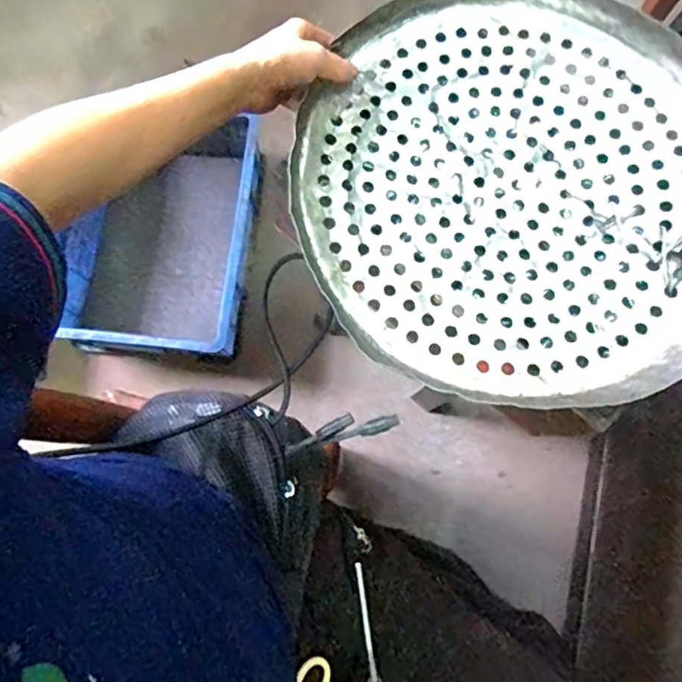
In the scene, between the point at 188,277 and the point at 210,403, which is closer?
the point at 210,403

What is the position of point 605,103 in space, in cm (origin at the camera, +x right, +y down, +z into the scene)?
(24.0, -21.9, 53.0)

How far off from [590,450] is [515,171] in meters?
0.604

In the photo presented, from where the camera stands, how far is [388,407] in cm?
102.8

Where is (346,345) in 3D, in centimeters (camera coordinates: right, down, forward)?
(0.6, 0.3, 103.5)

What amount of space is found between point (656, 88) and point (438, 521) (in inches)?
28.11

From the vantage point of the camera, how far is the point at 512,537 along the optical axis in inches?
38.32

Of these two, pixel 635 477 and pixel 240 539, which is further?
pixel 635 477

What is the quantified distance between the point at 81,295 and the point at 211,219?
270 mm

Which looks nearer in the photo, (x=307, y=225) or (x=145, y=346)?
(x=307, y=225)

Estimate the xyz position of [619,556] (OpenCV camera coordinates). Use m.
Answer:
(0.415, 0.318, 0.939)

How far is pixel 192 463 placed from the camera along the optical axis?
46.3 cm

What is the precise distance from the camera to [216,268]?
3.411 ft

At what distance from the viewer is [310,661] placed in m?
0.468

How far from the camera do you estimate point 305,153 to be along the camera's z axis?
48.6 cm

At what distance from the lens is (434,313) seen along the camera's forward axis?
1.594 feet

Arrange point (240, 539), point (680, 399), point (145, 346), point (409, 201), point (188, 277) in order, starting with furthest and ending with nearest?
point (188, 277), point (680, 399), point (145, 346), point (409, 201), point (240, 539)

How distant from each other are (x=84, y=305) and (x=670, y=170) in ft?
2.895

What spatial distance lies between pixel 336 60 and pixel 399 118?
82 millimetres

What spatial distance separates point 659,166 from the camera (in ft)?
1.705

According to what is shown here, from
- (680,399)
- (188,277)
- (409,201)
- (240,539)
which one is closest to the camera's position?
(240,539)

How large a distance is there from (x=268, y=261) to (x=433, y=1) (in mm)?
538

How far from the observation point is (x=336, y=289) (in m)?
0.472
